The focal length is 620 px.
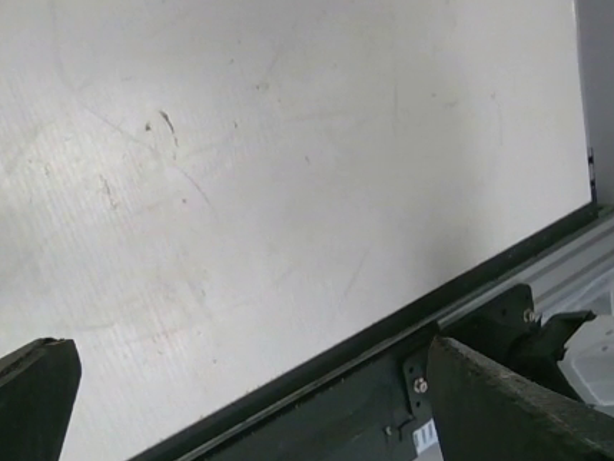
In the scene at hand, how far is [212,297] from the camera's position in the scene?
490 mm

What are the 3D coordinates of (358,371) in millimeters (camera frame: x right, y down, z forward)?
(48, 134, 588)

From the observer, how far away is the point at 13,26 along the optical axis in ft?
1.282

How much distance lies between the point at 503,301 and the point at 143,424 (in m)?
0.416

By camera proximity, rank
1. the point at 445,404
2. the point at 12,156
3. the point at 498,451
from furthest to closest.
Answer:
the point at 12,156 > the point at 445,404 > the point at 498,451

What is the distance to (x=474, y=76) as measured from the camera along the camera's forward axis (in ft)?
2.068

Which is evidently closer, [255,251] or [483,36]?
[255,251]

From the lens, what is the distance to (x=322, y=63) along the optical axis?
52.9 centimetres

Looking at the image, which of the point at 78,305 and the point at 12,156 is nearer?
the point at 12,156

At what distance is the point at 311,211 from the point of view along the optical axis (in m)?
0.537

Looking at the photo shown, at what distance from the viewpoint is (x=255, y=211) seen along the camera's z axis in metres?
0.506

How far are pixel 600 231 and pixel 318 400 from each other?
44.4 cm

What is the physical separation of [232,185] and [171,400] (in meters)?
0.177

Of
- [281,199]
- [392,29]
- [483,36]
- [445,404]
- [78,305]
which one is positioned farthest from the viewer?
[483,36]

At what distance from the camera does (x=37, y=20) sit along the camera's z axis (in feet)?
1.308

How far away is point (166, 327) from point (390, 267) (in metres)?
0.227

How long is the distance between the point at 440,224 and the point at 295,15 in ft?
0.809

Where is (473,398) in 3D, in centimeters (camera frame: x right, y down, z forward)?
(3.1, 3.2, 11.8)

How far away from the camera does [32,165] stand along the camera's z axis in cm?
40.4

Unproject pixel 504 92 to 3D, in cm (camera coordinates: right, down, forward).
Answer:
(19.8, -13.9, 65.8)

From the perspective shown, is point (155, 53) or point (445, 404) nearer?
point (445, 404)

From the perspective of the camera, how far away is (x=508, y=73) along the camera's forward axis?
2.161ft

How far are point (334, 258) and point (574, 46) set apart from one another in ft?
1.258
